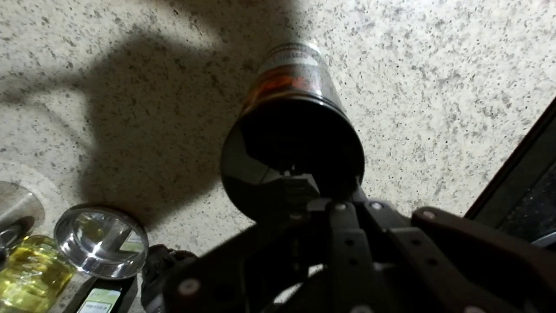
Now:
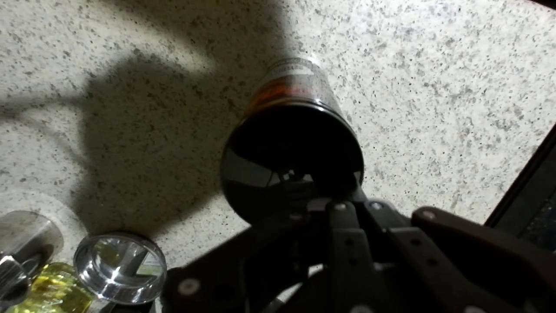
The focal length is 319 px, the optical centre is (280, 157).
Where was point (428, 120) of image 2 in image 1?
[414, 105]
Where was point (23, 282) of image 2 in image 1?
[2, 252]
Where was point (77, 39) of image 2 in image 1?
[56, 5]
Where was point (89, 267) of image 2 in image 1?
[70, 239]
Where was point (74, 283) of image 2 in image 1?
[54, 256]
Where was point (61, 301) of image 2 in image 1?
[40, 272]
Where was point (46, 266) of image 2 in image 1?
[26, 237]
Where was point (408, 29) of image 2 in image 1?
[398, 9]
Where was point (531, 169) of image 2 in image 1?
[516, 159]
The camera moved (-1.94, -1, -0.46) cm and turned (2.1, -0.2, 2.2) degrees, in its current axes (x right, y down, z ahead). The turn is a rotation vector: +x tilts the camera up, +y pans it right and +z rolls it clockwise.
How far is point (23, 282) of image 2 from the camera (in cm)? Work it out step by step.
Same point in image 1: (2, 252)
Lens distortion: small
Corrected for the turn = (2, 252) rotated by (-2.1, 0.2, -2.2) degrees = (5, 275)
Disparity in x = 5 − 23 = -18 px
Pixels from centre = 5 − 280 = -275 px
Depth = (focal length × move right − pixels from centre × move ahead) ÷ disparity = (319 × (-1.94) − (-275) × (-0.46)) ÷ (-18) = (-618.86 − 126.5) ÷ (-18) = -745.36 ÷ (-18) = 41.4 cm
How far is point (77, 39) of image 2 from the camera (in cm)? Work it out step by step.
Same point in image 1: (56, 5)
Lens distortion: small
Corrected for the turn = (56, 5) rotated by (-2.1, 0.2, -2.2) degrees = (56, 28)
Disparity in x = 56 − 77 = -21 px
Pixels from centre = 56 − 280 = -224 px
Depth = (focal length × move right − pixels from centre × move ahead) ÷ disparity = (319 × (-1.94) − (-224) × (-0.46)) ÷ (-21) = (-618.86 − 103.04) ÷ (-21) = -721.9 ÷ (-21) = 34.4 cm
